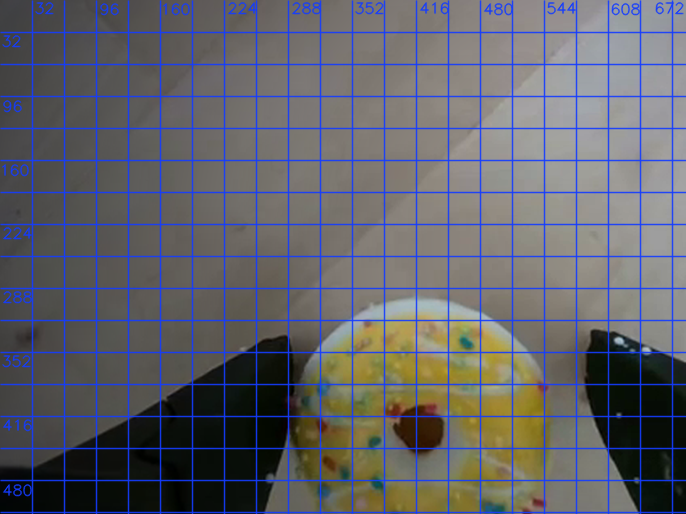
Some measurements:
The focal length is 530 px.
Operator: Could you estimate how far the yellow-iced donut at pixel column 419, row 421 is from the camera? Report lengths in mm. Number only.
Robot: 96
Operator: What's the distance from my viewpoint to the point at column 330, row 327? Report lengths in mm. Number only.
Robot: 107
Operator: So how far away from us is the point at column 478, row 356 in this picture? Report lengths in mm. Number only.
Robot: 95
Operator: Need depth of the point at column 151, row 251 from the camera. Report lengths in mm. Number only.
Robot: 108
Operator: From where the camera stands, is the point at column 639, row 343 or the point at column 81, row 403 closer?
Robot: point at column 639, row 343
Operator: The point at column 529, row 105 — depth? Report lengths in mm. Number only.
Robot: 96
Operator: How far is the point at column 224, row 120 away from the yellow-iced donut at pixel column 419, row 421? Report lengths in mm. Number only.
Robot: 68
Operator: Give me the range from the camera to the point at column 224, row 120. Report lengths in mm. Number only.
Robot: 102
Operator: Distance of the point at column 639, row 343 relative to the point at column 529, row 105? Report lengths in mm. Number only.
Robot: 49
